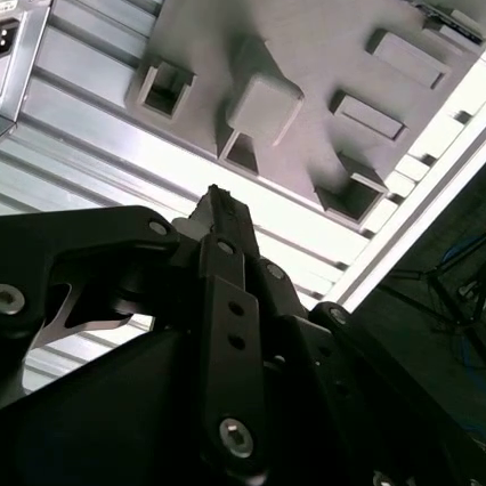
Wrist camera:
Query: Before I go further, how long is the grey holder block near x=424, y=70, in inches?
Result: Approximately 2.3 inches.
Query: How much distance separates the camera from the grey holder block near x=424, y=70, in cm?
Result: Approximately 31.7 centimetres.
